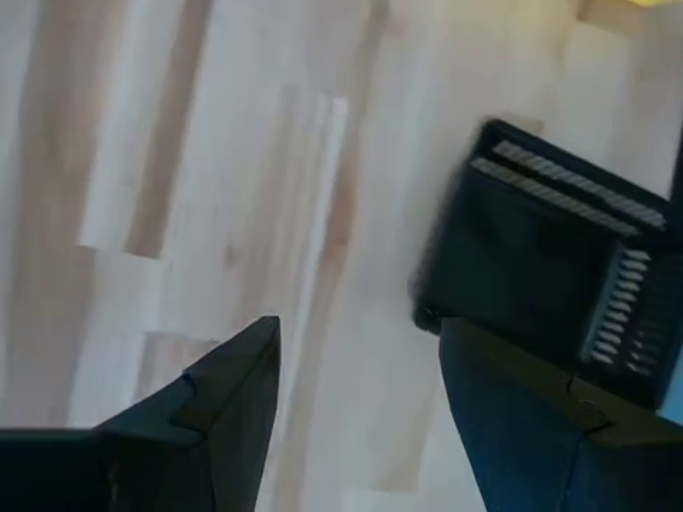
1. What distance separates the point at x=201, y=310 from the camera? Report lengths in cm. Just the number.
26.2
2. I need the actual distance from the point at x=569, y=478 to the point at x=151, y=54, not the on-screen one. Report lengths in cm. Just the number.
27.3
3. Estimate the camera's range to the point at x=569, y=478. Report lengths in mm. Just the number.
63
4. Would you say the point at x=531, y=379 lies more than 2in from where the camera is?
yes
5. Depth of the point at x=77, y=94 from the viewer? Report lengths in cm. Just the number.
24.5
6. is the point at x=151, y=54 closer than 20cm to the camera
no
